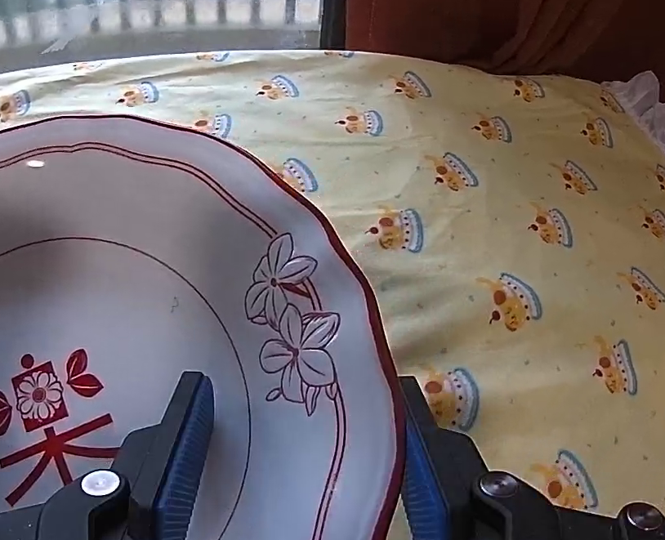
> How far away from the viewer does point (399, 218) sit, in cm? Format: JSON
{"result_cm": 30}
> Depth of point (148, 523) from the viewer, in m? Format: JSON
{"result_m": 0.07}
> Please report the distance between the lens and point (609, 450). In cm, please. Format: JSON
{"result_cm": 22}
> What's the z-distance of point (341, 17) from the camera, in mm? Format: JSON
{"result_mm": 525}
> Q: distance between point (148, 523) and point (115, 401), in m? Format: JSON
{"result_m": 0.06}
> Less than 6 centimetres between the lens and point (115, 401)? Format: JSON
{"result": false}
